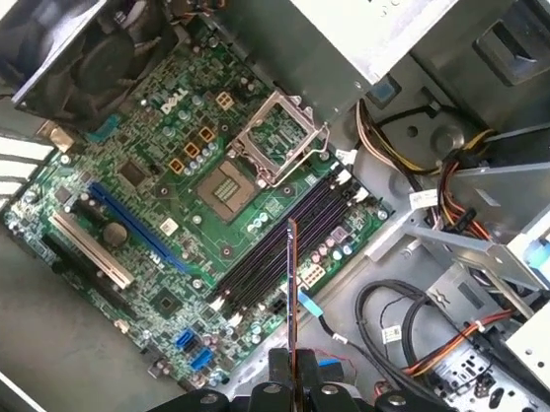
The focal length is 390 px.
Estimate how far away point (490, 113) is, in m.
0.307
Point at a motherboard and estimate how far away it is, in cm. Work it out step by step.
Position in the image: (161, 216)
Opposite edges: (99, 309), (303, 109)
Apparent size = sqrt((303 - 99)**2 + (309 - 109)**2) = 286 px
Physical size ~ 24.8 cm
Depth = focal length * physical size / apparent size = 390 * 24.8 / 286 = 33.8 cm
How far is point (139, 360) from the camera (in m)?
0.346
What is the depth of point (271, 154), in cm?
33.5
